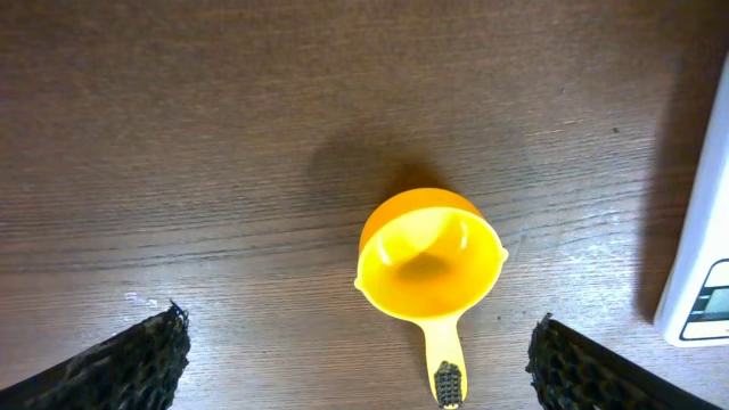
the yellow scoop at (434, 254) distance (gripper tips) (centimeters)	11
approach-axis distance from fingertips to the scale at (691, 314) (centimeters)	8
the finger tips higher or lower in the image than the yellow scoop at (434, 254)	lower
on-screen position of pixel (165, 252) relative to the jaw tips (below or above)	above
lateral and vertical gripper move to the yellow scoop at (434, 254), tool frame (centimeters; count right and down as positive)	4, 4
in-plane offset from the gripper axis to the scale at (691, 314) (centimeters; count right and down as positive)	17, 6
